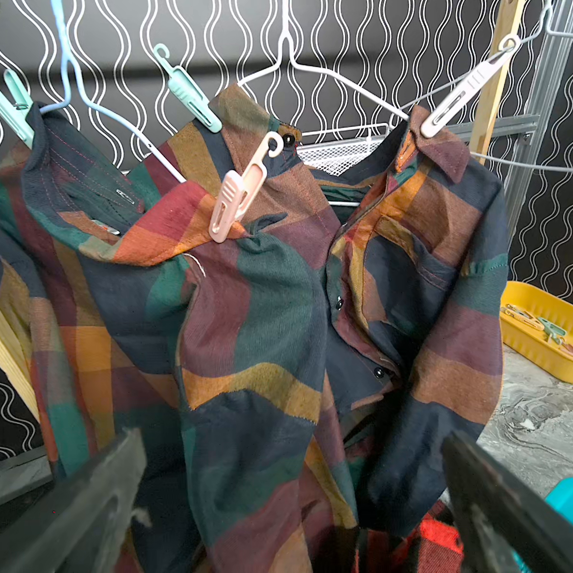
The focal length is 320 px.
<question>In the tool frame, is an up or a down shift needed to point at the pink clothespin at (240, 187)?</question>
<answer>up</answer>
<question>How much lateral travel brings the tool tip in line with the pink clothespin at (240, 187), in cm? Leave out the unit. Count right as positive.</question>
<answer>-2.9</answer>
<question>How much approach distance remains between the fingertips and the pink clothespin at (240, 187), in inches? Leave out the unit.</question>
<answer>4.5</answer>
